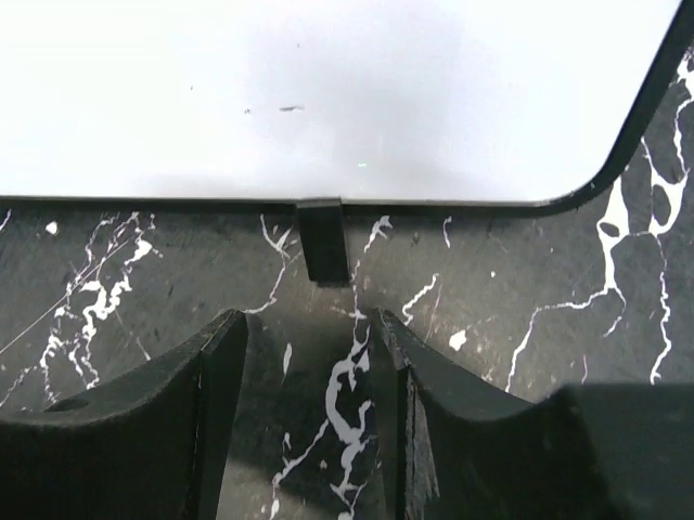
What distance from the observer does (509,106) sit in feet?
0.371

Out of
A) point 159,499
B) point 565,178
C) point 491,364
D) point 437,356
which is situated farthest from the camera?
point 491,364

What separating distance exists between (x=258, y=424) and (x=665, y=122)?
18.0cm

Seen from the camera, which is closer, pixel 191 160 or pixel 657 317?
pixel 191 160

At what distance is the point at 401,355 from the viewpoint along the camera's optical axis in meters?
0.103

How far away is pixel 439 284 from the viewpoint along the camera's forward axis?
0.166 metres

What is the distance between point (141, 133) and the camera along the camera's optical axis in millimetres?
125

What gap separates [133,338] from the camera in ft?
0.545

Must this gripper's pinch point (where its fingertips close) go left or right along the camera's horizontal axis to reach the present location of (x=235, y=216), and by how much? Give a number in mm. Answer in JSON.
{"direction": "left", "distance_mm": 27}

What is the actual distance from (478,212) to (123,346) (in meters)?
0.130

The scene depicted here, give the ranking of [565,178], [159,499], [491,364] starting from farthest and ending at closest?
[491,364], [565,178], [159,499]

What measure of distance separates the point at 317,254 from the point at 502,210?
5.7 cm

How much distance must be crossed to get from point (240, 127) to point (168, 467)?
8.3 cm

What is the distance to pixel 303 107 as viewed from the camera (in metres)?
0.116

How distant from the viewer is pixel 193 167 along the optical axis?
0.434 feet

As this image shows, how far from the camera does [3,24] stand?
10.4 cm

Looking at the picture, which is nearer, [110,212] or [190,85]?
[190,85]

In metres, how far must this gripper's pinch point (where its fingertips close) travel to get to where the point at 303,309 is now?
0.018

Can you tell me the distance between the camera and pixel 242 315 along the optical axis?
14.2cm

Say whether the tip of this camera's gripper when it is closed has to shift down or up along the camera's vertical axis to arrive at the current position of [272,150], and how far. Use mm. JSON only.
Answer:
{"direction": "up", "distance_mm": 49}

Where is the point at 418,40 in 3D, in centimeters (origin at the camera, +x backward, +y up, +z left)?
(-10.3, 4.8, -1.5)

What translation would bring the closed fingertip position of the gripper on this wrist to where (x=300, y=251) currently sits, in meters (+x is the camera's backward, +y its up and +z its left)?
(-0.020, 0.022, 0.003)

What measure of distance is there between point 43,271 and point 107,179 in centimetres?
6.1

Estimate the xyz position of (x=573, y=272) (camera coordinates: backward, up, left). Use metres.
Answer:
(-0.165, -0.004, -0.078)

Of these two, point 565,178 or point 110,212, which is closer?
point 565,178

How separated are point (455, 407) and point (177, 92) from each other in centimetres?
9.7

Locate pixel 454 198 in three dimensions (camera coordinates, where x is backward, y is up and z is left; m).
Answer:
(-0.136, 0.017, -0.031)
